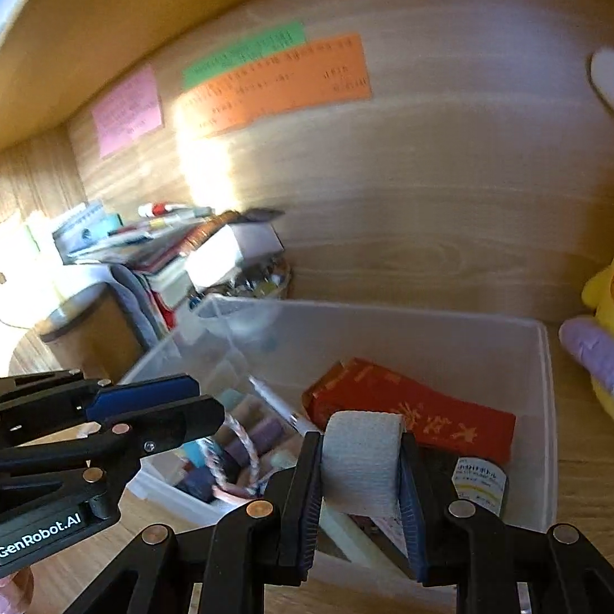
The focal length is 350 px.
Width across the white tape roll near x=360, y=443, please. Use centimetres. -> 2.4 centimetres
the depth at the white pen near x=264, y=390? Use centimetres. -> 23.6 centimetres
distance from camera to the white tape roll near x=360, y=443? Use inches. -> 4.2 inches
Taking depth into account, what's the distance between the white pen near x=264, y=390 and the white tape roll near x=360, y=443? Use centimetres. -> 14.5 centimetres
